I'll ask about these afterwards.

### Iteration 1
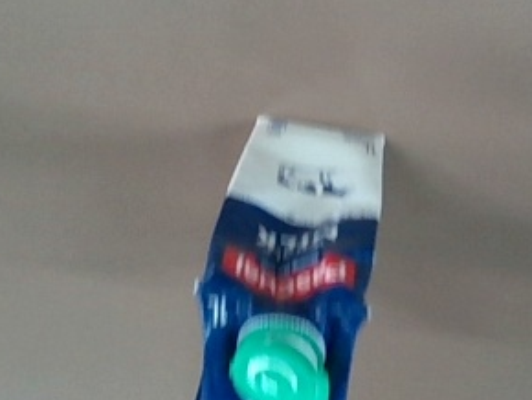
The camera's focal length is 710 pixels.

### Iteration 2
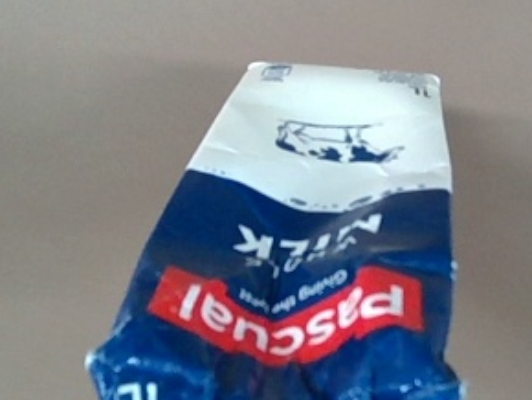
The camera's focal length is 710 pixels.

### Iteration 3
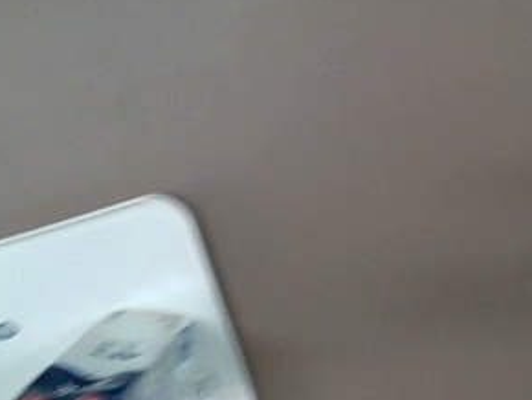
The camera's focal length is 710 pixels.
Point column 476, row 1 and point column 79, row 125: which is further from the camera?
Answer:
point column 79, row 125
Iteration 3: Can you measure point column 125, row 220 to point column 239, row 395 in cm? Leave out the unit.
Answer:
17.7
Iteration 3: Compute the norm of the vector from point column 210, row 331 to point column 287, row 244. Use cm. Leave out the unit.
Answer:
10.2
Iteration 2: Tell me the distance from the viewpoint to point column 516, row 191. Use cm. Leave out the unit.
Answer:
38.6
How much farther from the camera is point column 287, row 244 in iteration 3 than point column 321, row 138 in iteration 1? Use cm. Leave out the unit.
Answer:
19.3
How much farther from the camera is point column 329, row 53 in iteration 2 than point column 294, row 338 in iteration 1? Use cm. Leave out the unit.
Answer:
14.7
